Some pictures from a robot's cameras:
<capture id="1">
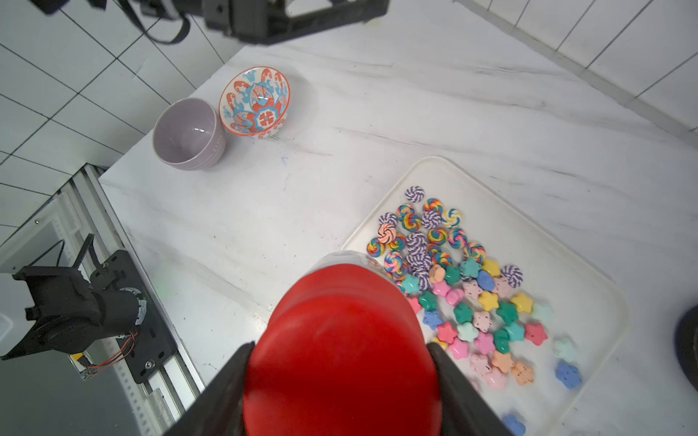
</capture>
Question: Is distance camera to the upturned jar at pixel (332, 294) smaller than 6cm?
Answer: no

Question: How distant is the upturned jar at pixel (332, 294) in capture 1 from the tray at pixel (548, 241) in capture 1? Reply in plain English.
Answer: A straight line from the tray at pixel (548, 241) in capture 1 to the upturned jar at pixel (332, 294) in capture 1 would be 36.9cm long.

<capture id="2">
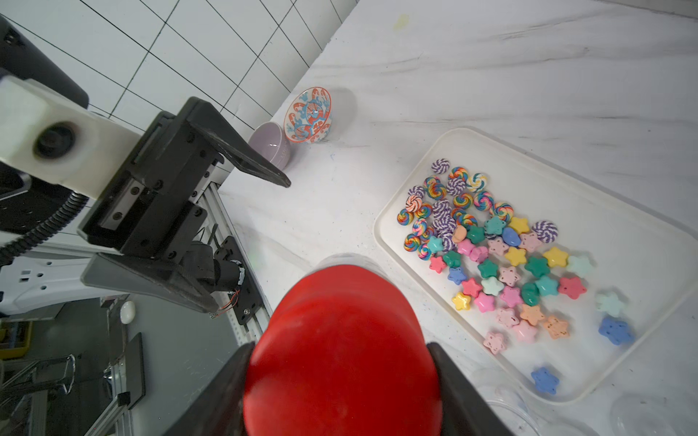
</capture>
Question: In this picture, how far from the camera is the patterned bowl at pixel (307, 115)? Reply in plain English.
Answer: From the lens, the patterned bowl at pixel (307, 115) is about 55.8cm away.

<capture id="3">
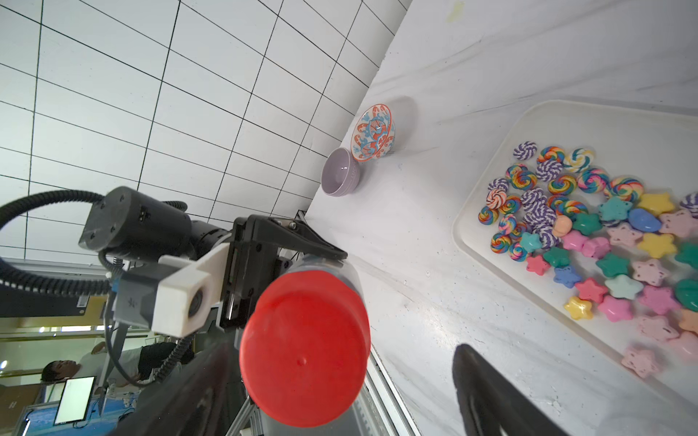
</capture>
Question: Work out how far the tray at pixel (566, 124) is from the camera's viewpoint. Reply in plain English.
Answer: Relative to the camera, the tray at pixel (566, 124) sits at a depth of 31.1cm.

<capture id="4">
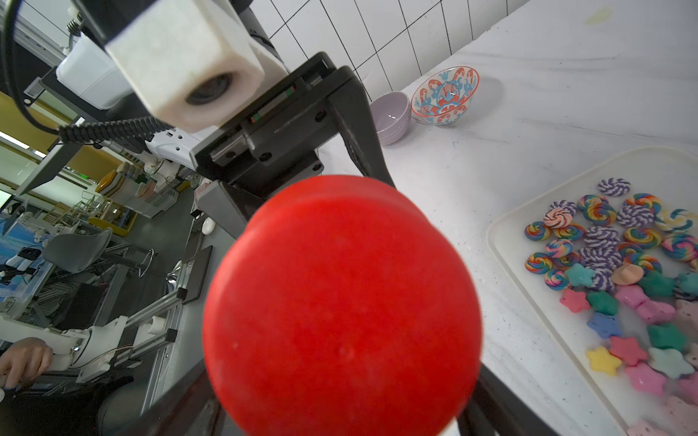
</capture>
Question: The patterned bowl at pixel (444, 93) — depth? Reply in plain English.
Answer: The camera is separated from the patterned bowl at pixel (444, 93) by 50.9cm.

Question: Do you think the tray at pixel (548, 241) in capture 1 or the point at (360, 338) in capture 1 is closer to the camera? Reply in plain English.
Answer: Between the point at (360, 338) in capture 1 and the tray at pixel (548, 241) in capture 1, the nearer to the camera turns out to be the point at (360, 338) in capture 1.

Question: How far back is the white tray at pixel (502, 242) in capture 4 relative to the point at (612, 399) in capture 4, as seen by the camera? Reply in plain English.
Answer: The difference in camera distance, the white tray at pixel (502, 242) in capture 4 minus the point at (612, 399) in capture 4, is 11.0cm.

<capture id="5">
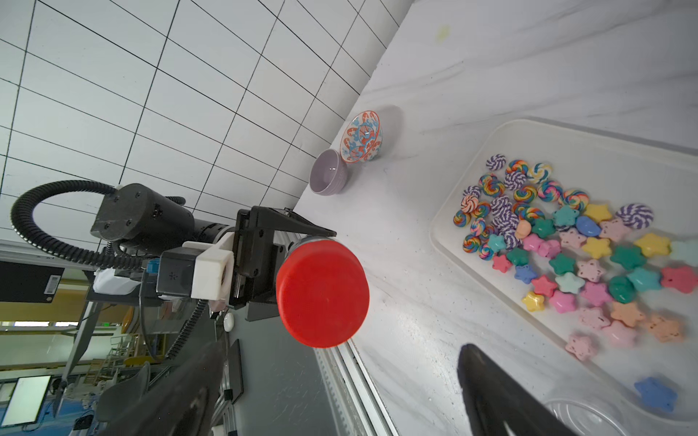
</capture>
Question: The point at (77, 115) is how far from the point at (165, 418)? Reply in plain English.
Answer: The point at (165, 418) and the point at (77, 115) are 68.9cm apart.

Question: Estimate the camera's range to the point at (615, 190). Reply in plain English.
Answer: The point at (615, 190) sits 28.1cm from the camera.

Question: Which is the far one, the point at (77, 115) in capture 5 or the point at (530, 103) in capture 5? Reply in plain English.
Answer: Ranking the point at (77, 115) in capture 5 and the point at (530, 103) in capture 5 by depth, the farther comes out as the point at (77, 115) in capture 5.

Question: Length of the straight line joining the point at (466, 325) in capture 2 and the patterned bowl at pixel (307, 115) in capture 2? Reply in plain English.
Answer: The 3D distance between the point at (466, 325) in capture 2 and the patterned bowl at pixel (307, 115) in capture 2 comes to 48.8cm.

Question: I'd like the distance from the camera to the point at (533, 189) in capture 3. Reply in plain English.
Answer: The point at (533, 189) in capture 3 lies at roughly 32.4cm from the camera.

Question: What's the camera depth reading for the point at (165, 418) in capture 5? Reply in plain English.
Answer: The point at (165, 418) in capture 5 sits 6.5cm from the camera.

